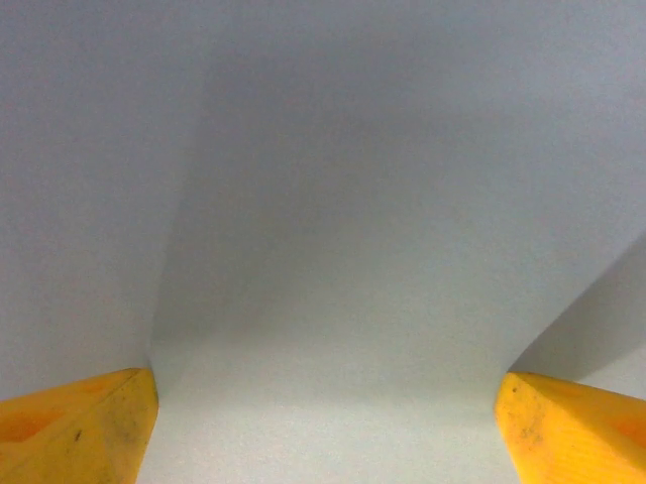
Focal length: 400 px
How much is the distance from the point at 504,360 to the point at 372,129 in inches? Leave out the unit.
2.3
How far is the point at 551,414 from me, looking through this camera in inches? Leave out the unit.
2.9
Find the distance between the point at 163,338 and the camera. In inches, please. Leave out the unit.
3.5
